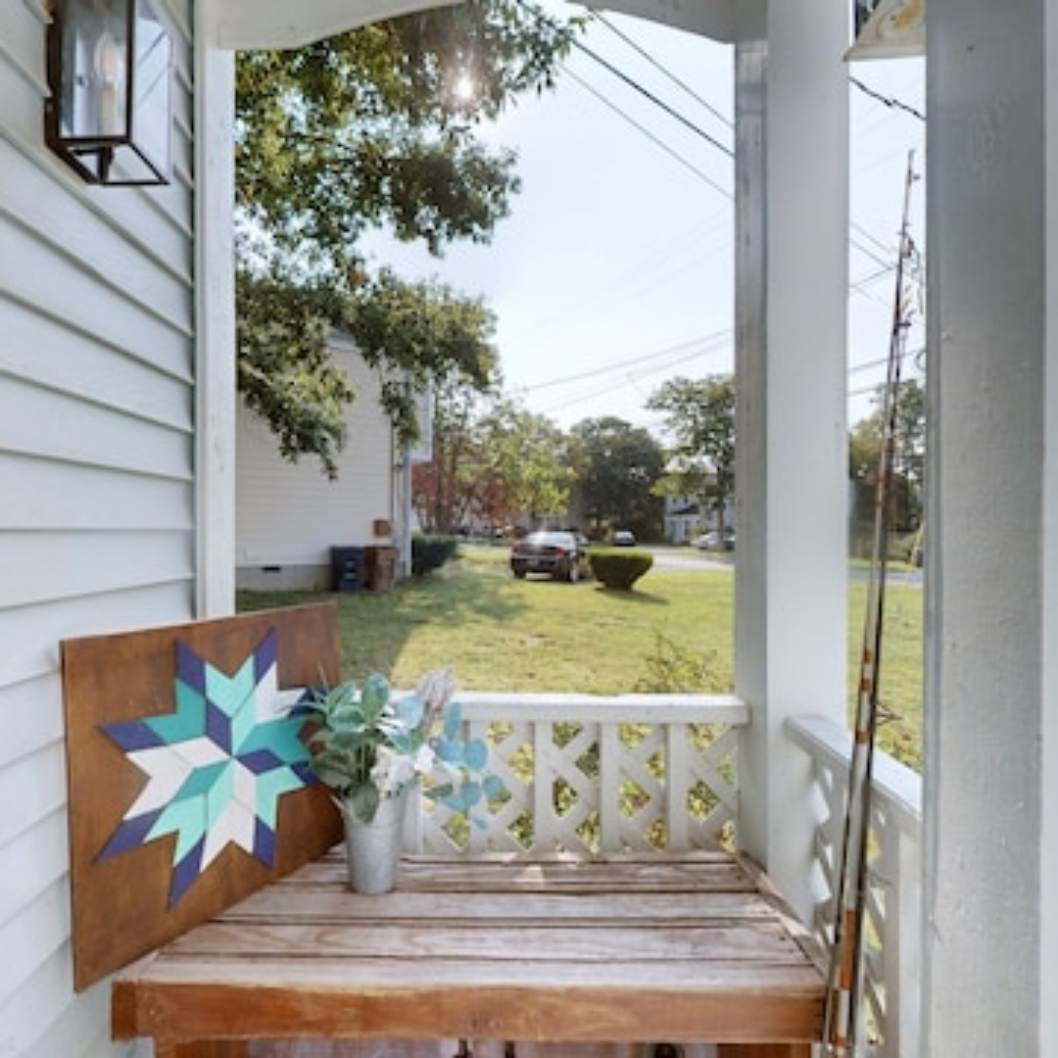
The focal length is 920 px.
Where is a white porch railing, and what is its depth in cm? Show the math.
Location: (598, 774)
Opposite edges: (424, 803), (736, 759)
Size in the image = √((736 − 424)² + (803 − 759)²) = 315 px
Actual size ≈ 69.6 cm
Depth = focal length × actual size / size in the image = 920 × 69.6 / 315 = 203.3 cm
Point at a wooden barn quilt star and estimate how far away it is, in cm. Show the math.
Location: (189, 774)
Opposite edges: (89, 985), (260, 612)
Size in the image = √((260 − 89)² + (985 − 612)²) = 410 px
Actual size ≈ 71.1 cm
Depth = focal length × actual size / size in the image = 920 × 71.1 / 410 = 159.5 cm
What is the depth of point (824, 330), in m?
1.839
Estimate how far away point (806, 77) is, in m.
1.835
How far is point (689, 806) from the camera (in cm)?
205.8
